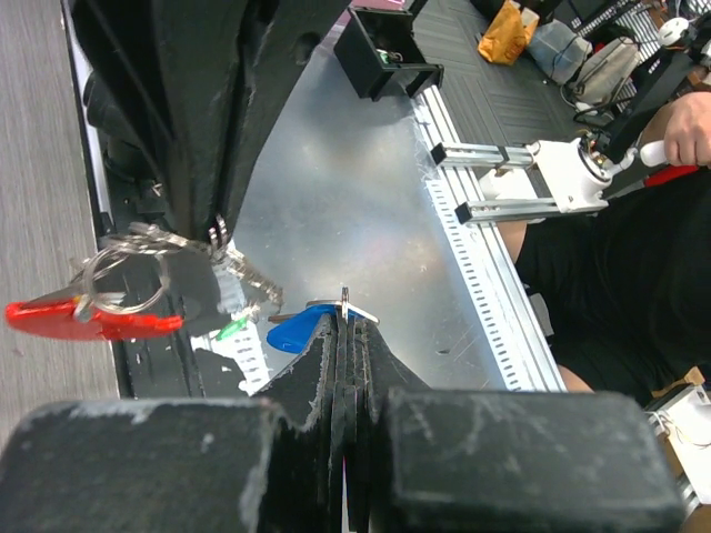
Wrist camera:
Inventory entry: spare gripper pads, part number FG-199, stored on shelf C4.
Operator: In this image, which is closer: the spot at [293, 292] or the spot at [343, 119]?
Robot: That's the spot at [293, 292].
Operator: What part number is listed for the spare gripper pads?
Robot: The part number listed is FG-199.
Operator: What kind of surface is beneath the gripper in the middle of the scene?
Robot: It is a smooth, shiny grey metal tabletop with a slotted metal rail along one edge.
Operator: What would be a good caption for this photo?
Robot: A robot's black gripper holds a blue-headed key over a metal work surface while a bunch of keys hangs nearby.
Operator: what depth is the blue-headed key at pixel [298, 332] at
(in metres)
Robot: Somewhere near 0.163 m.
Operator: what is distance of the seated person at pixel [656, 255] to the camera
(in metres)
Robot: I'd estimate 0.878 m.
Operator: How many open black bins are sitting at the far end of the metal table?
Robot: There is one open black bin there.
